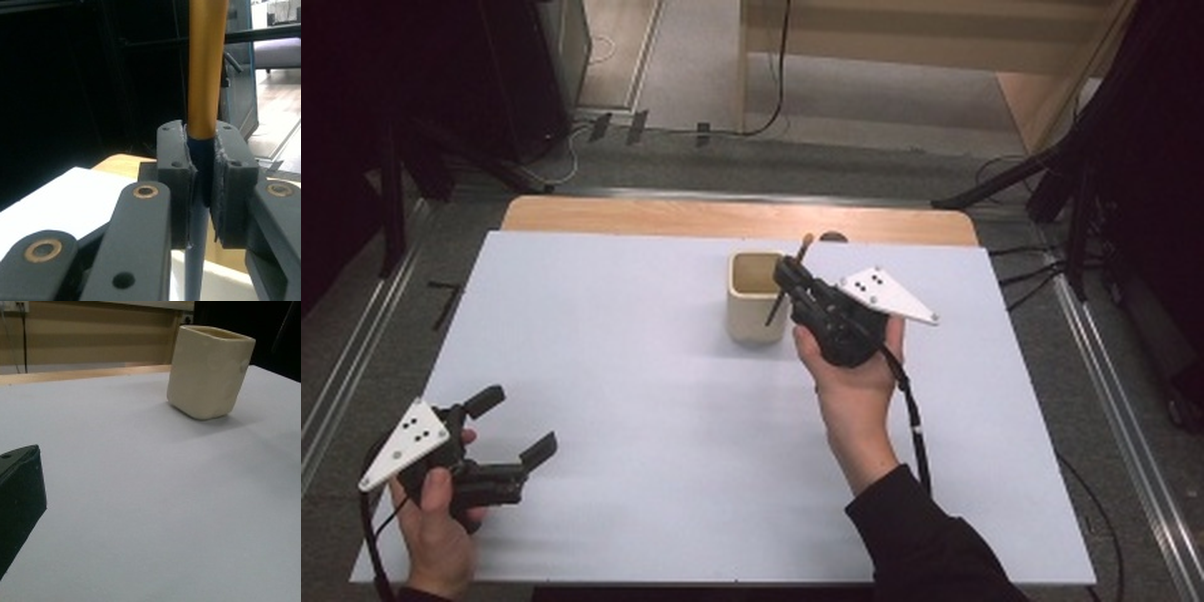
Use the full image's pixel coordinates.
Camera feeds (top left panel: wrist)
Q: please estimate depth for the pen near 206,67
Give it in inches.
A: 3.3 in
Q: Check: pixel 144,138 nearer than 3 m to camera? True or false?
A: True
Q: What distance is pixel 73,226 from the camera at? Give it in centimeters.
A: 41.6 cm
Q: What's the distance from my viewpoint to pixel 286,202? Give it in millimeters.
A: 68 mm
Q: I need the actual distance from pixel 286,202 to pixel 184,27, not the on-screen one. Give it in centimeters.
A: 131.6 cm
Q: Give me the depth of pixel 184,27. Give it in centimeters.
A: 126.3 cm
